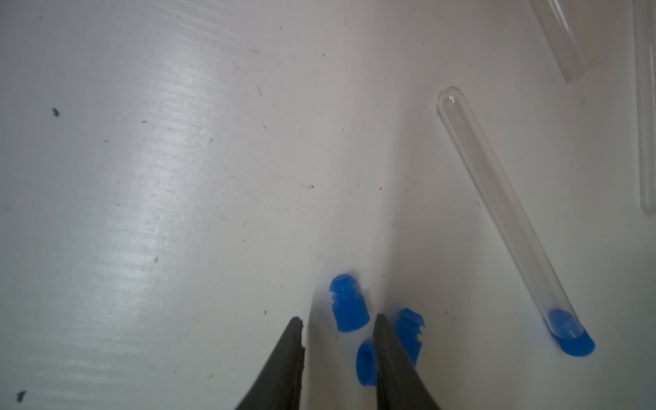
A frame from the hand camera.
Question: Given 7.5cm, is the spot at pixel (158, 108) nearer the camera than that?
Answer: no

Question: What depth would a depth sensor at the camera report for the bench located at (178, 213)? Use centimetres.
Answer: approx. 10.1cm

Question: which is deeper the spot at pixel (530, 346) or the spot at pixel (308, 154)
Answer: the spot at pixel (530, 346)

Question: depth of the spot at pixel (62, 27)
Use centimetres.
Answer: approx. 9.4cm

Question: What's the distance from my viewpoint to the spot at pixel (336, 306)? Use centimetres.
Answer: approx. 10.9cm

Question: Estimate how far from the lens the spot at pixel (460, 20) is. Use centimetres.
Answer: approx. 13.6cm

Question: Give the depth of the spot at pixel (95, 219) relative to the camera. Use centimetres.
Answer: approx. 9.5cm

